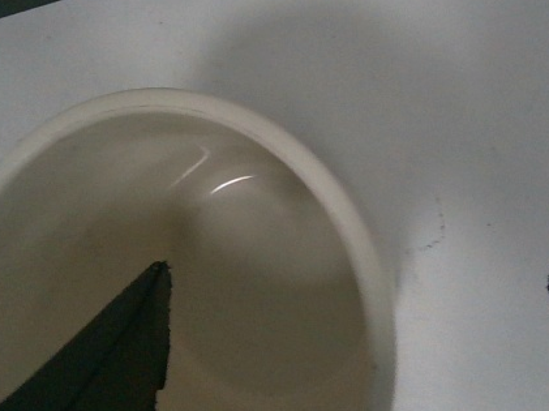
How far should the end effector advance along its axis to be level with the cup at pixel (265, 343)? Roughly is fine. 4 centimetres along the approach axis.
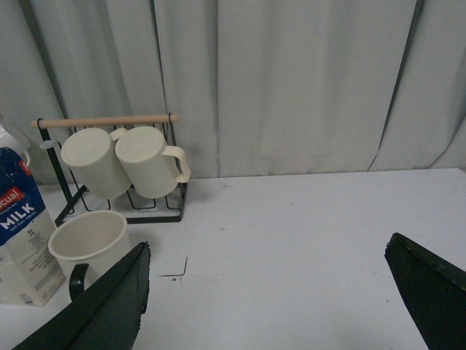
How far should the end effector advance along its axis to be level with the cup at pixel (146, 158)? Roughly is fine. 30 centimetres along the approach axis.
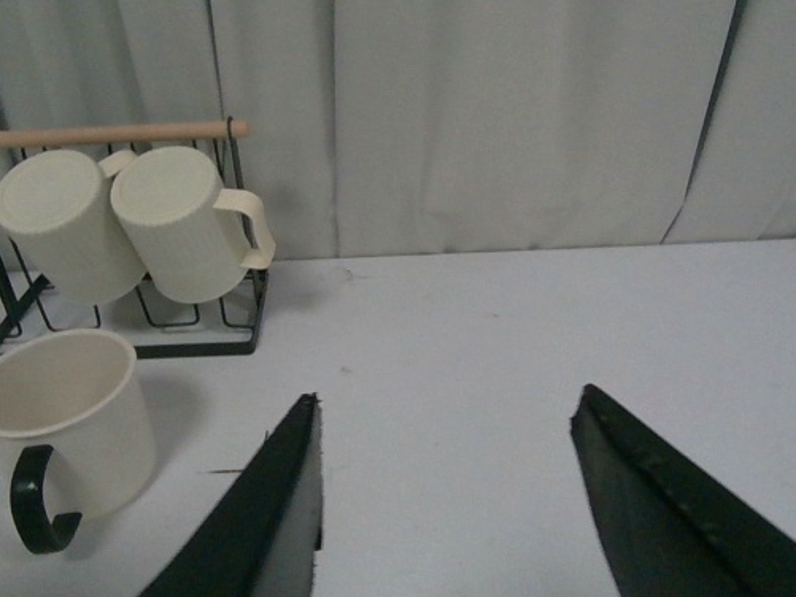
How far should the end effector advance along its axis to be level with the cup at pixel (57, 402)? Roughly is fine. 24 centimetres along the approach axis.
